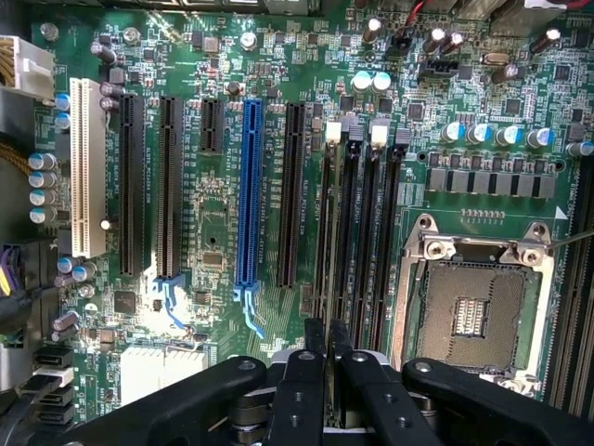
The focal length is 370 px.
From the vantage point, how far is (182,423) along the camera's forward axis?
0.271 ft

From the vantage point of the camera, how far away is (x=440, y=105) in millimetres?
177

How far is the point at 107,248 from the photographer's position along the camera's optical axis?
7.70 inches

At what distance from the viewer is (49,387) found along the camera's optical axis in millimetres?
193

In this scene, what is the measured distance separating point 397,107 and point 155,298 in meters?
0.16

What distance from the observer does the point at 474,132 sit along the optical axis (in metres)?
0.17

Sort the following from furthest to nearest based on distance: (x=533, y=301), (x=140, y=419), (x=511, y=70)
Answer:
(x=533, y=301) > (x=511, y=70) > (x=140, y=419)

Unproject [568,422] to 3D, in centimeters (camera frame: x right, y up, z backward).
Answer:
(5.7, -4.1, -7.6)

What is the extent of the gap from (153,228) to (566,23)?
225 mm

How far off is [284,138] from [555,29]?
5.13 inches

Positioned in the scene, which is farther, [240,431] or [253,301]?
[253,301]

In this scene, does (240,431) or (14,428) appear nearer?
(240,431)

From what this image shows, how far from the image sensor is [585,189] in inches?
6.92

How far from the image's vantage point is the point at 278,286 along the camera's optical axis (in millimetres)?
185

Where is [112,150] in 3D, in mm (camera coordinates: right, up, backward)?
(-95, 40, -189)

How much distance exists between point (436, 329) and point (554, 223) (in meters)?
0.08

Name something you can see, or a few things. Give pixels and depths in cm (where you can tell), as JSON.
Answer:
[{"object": "motherboard", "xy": [224, 242], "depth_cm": 19.2}, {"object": "open CPU socket", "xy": [473, 317], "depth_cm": 18.8}, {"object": "ram", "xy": [329, 391]}]

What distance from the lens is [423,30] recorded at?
0.568 feet
